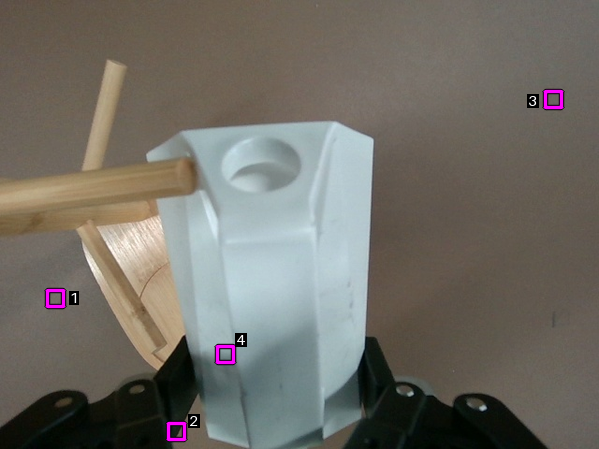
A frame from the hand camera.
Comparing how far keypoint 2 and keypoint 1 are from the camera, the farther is keypoint 1.
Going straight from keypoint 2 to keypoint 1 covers 0.299 metres.
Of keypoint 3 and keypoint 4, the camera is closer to keypoint 4.
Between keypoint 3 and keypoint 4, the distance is 0.497 metres.
